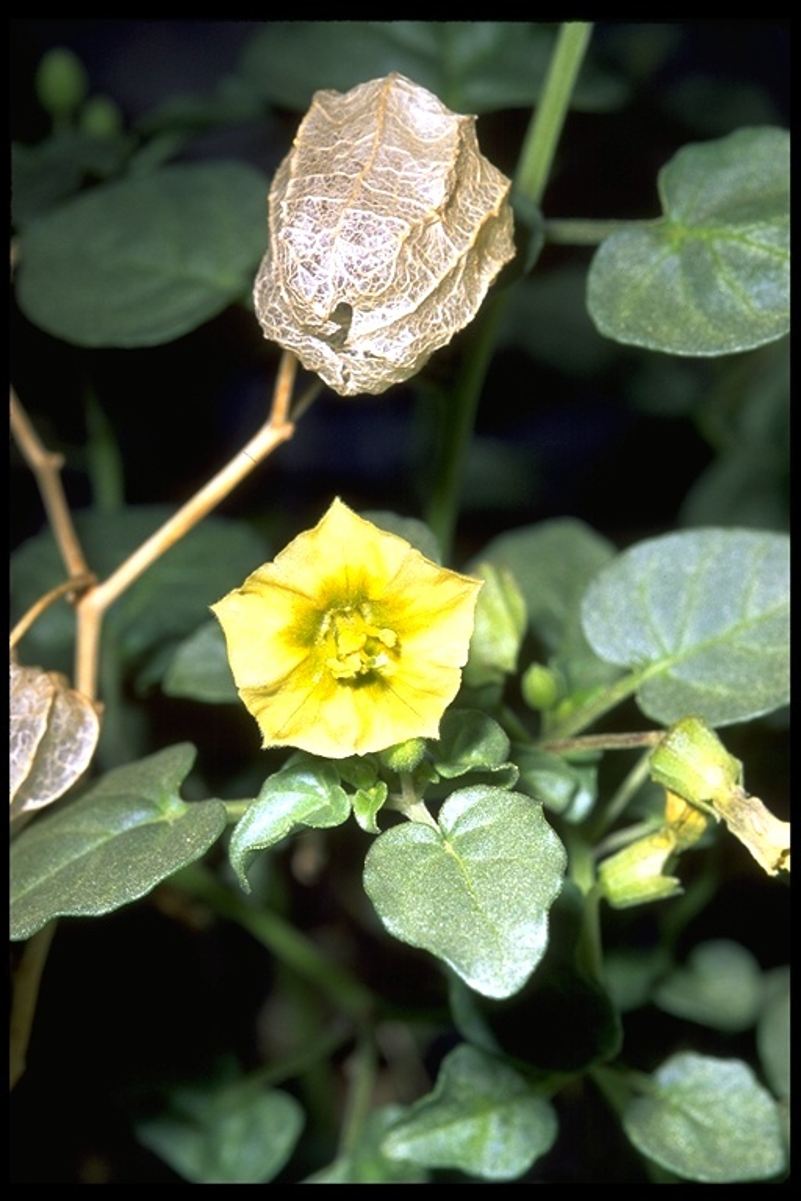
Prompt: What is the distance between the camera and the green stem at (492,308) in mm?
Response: 202 mm

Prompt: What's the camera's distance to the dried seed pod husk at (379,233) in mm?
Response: 174 mm

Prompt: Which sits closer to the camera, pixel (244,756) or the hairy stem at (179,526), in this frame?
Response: The hairy stem at (179,526)

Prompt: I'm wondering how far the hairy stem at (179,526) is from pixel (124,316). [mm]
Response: 38 mm

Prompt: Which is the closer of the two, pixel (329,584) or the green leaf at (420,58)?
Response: Pixel (329,584)

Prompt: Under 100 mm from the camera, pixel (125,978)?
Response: No

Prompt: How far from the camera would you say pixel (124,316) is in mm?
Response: 219 mm

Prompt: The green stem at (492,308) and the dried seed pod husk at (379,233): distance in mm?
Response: 31 mm

